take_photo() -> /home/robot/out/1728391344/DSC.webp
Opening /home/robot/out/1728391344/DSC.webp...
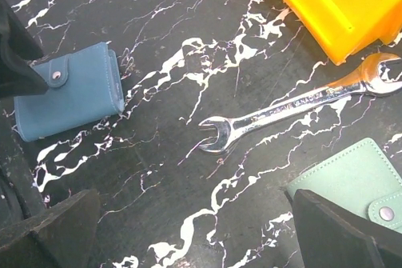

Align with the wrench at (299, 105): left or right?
Right

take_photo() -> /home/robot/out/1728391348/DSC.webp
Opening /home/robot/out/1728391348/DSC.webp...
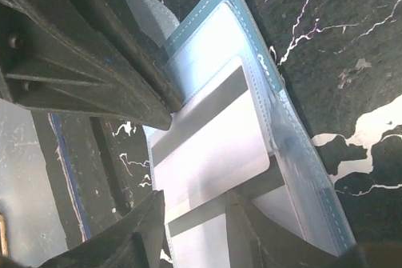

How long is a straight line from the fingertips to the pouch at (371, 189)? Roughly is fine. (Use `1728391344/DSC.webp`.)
~6 inches

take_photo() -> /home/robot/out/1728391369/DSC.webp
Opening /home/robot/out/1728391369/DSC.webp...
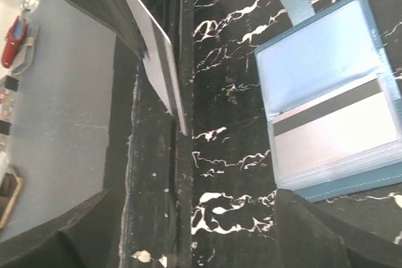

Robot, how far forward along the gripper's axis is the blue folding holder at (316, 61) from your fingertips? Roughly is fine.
~6 inches

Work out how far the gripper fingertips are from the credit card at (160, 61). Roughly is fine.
~3 inches

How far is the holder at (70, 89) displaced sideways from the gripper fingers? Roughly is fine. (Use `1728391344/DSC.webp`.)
Left by 4 inches

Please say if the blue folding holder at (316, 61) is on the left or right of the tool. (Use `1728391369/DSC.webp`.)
Right

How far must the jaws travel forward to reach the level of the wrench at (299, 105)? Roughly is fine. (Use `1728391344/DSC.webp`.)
~6 inches

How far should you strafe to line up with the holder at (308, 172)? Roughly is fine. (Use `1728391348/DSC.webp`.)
Right by 2 inches

